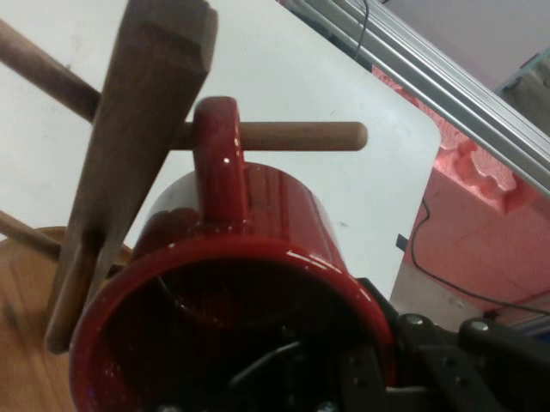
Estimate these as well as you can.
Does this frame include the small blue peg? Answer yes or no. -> No
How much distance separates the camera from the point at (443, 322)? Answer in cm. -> 127.4cm
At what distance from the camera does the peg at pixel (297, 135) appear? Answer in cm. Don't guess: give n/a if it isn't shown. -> 16.4cm
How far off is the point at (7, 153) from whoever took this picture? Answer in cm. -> 42.3cm
